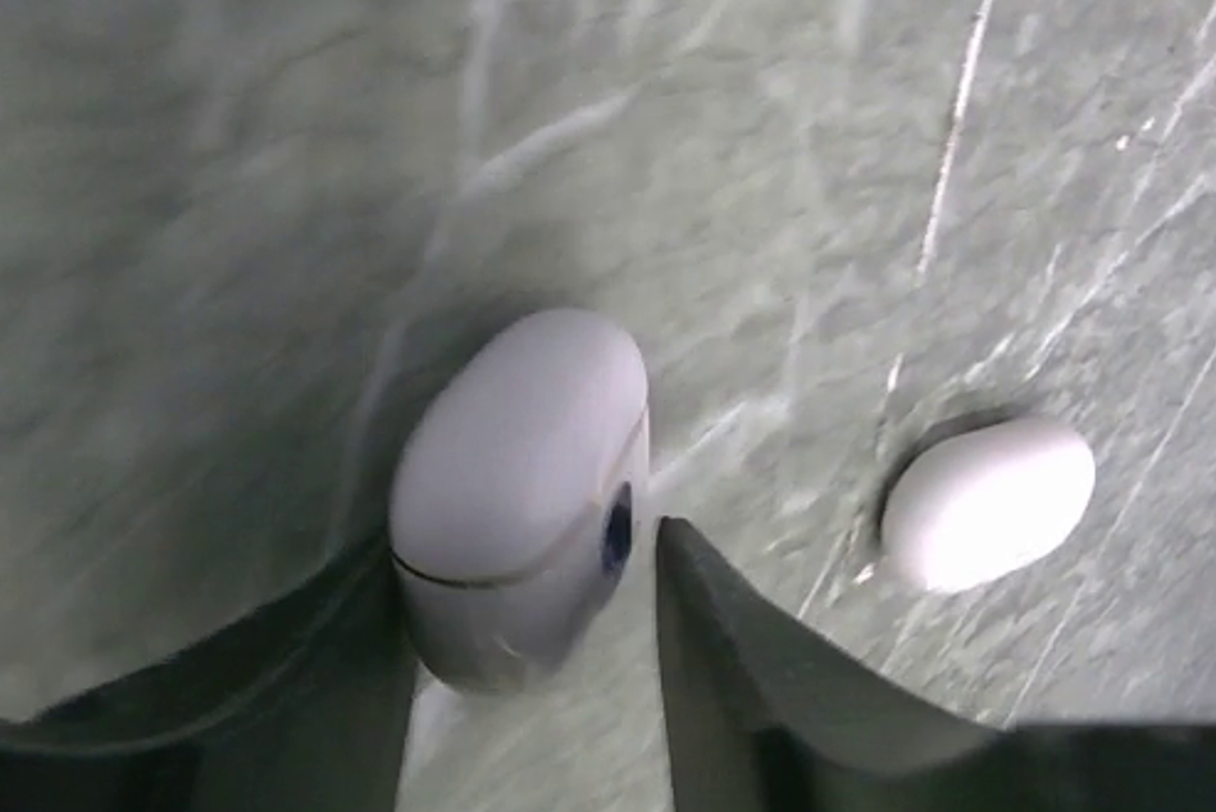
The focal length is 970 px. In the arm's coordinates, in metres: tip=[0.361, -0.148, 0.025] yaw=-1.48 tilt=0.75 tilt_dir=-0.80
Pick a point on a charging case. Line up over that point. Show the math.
Charging case: pixel (519, 497)
Where the gripper would land: (540, 533)
Gap right in the image ≈ -0.014 m
Gap up in the image ≈ 0.019 m
Image right, in the arm's axes = (cos(yaw), sin(yaw)) = (cos(-1.48), sin(-1.48)) = (0.091, -0.996)
Image up, in the arm's axes = (-sin(yaw), cos(yaw)) = (0.996, 0.091)
Move = gap right × image right + gap up × image up = -0.014 × (0.091, -0.996) + 0.019 × (0.996, 0.091) = (0.018, 0.016) m
Goal = tip + move = (0.361, -0.148) + (0.018, 0.016) = (0.379, -0.132) m
Distance to move = √(0.018² + 0.016²) = 0.024 m
Lined up already (within 0.02 m)? 0.024 ≥ 0.02, so no
